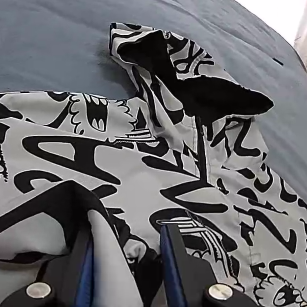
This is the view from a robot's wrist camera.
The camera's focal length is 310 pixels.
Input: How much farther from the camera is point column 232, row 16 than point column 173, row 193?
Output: About 25.5 inches
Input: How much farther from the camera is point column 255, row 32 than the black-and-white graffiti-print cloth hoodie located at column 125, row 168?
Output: About 26.7 inches
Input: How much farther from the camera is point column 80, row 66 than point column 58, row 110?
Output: About 3.6 inches
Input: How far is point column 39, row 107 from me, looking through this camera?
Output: About 13.7 inches
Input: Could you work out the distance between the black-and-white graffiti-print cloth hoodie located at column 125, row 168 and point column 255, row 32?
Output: About 35.9 inches
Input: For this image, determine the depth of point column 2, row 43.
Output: About 15.7 inches
